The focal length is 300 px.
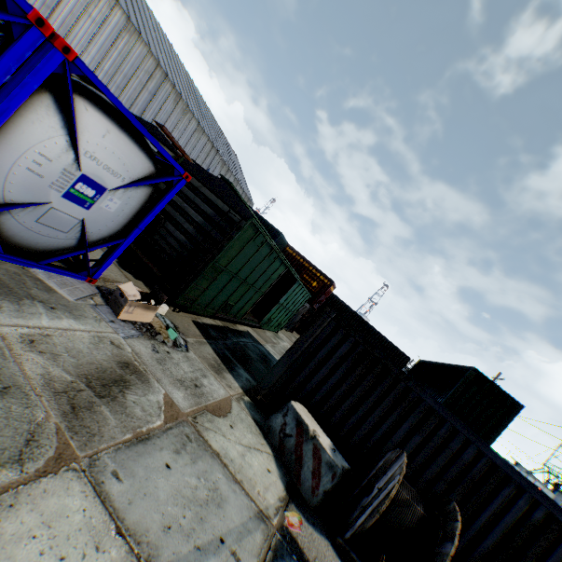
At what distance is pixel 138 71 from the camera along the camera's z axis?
98.8ft

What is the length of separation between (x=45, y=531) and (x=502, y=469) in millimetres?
7512

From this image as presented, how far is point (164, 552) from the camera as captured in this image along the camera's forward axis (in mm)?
2786

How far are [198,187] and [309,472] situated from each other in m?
7.78

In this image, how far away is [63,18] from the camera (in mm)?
23569

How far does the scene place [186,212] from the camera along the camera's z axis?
8.89 meters

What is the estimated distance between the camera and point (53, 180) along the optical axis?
4.46 meters

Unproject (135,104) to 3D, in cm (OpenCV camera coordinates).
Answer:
(-1511, -1830, 3141)

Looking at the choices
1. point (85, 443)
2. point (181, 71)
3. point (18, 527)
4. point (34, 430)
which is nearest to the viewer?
point (18, 527)

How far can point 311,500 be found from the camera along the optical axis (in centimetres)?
528

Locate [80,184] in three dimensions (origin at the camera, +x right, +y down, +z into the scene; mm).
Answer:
(-3159, -1527, 4771)

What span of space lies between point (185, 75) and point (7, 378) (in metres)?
51.1

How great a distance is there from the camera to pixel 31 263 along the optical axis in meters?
5.04

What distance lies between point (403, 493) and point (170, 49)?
5145 cm

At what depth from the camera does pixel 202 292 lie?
29.6 ft

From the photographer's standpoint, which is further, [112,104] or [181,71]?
[181,71]

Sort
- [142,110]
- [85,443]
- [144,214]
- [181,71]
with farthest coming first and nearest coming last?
[181,71] → [142,110] → [144,214] → [85,443]

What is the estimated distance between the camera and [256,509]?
4.20 metres

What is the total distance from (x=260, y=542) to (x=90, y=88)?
6.68 meters

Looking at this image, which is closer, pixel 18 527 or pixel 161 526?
pixel 18 527

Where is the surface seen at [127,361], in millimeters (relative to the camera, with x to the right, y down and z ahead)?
(-2499, 1304, 4881)

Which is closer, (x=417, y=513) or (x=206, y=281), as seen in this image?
(x=417, y=513)

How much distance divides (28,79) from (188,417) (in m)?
4.96
